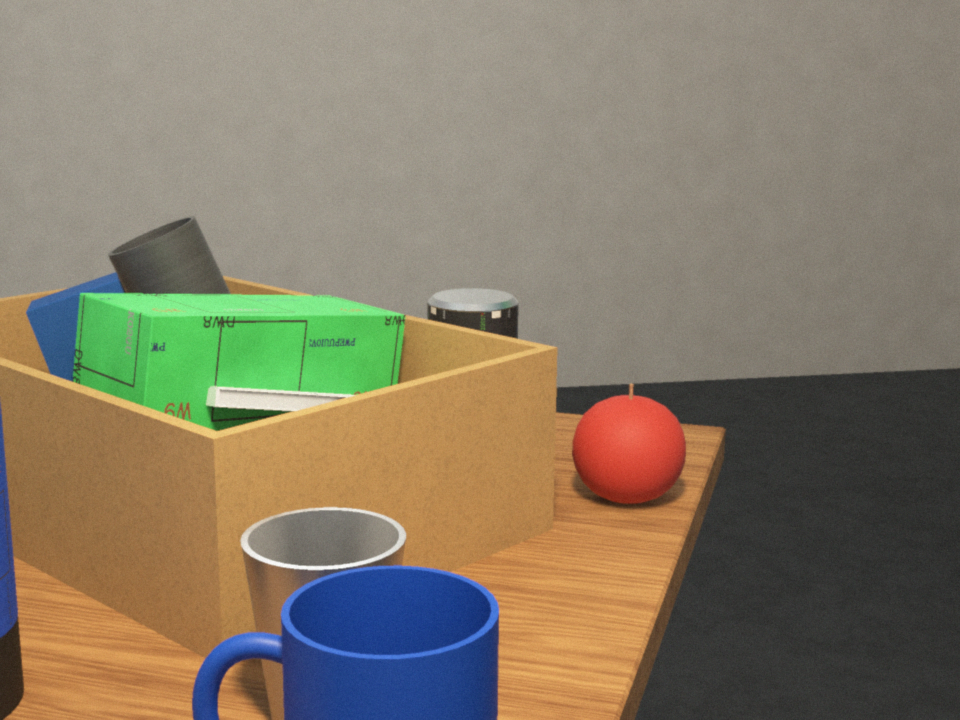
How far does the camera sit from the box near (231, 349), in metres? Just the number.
0.775
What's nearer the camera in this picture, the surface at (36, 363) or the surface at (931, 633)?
surface at (36, 363)
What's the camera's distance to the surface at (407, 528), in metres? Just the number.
0.744
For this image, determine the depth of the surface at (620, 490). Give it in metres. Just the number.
0.867
